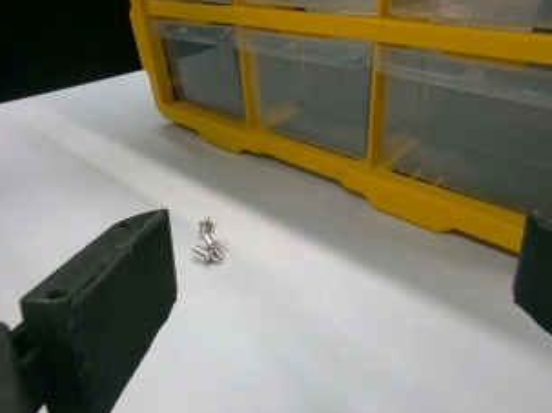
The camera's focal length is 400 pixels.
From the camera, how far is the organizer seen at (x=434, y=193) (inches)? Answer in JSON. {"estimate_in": 9.2}
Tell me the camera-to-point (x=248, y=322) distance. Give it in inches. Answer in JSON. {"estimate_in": 7.7}
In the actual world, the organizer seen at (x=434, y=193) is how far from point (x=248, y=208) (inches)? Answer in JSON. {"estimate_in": 4.9}
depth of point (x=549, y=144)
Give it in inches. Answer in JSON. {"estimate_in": 7.3}
